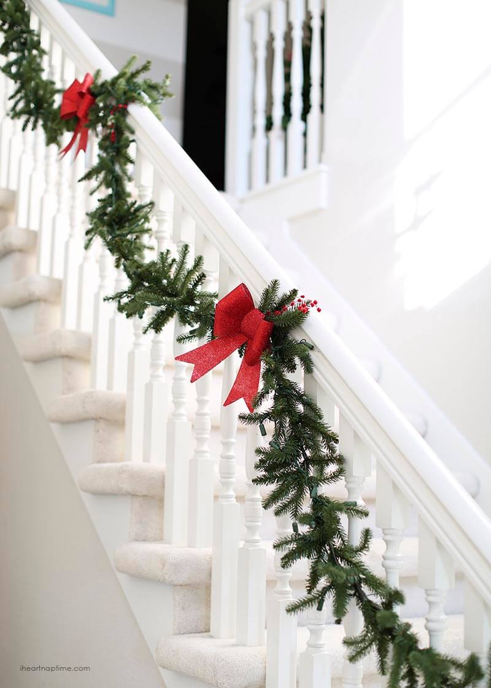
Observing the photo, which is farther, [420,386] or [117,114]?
[420,386]

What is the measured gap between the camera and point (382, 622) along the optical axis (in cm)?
131

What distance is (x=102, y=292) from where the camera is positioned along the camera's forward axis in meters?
2.23

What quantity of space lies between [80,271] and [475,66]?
1.55 m

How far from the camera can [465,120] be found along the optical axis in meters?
2.76

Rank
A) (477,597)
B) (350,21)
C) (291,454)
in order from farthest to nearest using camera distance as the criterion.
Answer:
(350,21) > (291,454) > (477,597)

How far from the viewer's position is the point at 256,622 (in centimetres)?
161

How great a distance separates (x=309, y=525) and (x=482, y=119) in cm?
181

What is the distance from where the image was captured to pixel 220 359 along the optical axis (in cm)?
166

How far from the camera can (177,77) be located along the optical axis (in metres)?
5.23

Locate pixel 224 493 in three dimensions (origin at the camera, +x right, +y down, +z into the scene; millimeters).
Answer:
(-45, 325, 1715)

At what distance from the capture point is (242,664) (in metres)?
1.54

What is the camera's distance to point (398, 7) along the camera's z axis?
309cm

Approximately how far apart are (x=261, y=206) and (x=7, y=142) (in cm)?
125

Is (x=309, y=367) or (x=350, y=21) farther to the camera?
(x=350, y=21)

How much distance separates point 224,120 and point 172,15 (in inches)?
31.6

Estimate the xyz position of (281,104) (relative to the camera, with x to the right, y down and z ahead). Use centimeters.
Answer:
(17, -110, 364)

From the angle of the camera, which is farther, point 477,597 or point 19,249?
point 19,249

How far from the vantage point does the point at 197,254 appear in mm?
1880

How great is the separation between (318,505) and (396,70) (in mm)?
2146

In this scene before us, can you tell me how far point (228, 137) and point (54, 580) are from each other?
2.44m

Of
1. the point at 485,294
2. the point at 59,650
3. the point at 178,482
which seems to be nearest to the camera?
the point at 178,482

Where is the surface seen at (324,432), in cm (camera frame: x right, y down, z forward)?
(15, 17, 149)
